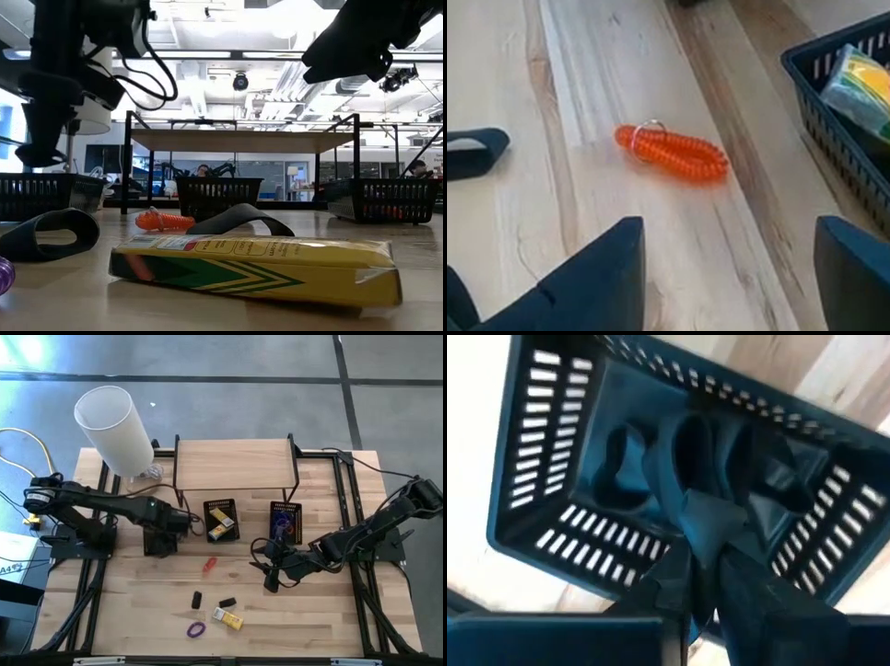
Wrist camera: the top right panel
Input: How wide is the orange coil seen at 670,152, for grasping purposes?
Output: 0.9 inches.
Input: What length does the orange coil seen at 670,152 have?
Output: 2.7 inches.
